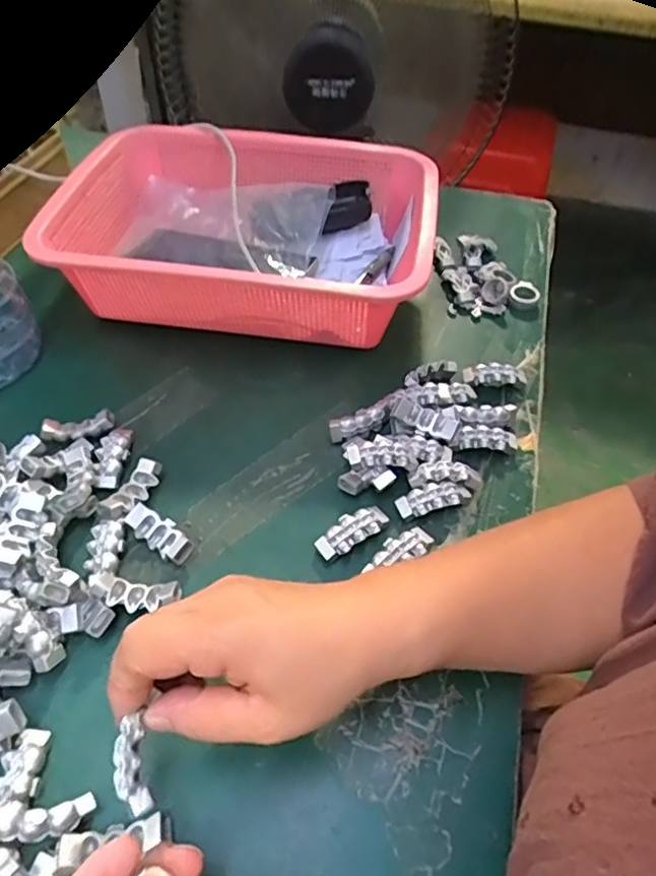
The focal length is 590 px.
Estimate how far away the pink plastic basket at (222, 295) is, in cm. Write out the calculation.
Edges: (26, 229), (431, 274)
Physical size ~ 35.2 cm
Size in the image = sqrt((431 - 26)**2 + (274 - 229)**2) = 407 px
Depth = focal length * physical size / size in the image = 590 * 35.2 / 407 = 51.0 cm
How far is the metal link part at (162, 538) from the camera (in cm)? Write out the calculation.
Edges: (129, 511), (188, 557)
Physical size ~ 4.6 cm
Size in the image = sqrt((188 - 129)**2 + (557 - 511)**2) = 75 px
Depth = focal length * physical size / size in the image = 590 * 4.6 / 75 = 36.2 cm
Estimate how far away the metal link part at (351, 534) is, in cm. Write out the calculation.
Edges: (317, 552), (382, 510)
Physical size ~ 4.8 cm
Size in the image = sqrt((382 - 317)**2 + (552 - 510)**2) = 77 px
Depth = focal length * physical size / size in the image = 590 * 4.8 / 77 = 36.8 cm
